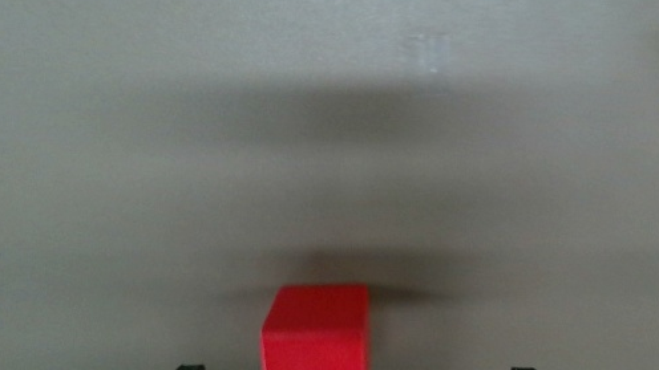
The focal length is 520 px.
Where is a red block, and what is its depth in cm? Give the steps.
Location: (315, 325)
Edges: (262, 353), (367, 351)
Span in the image = √((367 − 262)² + (353 − 351)²) = 105 px
Actual span ≈ 4.9 cm
Depth = focal length × actual span / span in the image = 520 × 4.9 / 105 = 24.3 cm
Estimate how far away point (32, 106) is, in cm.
25.7
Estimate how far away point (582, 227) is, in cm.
28.0
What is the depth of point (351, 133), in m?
0.26
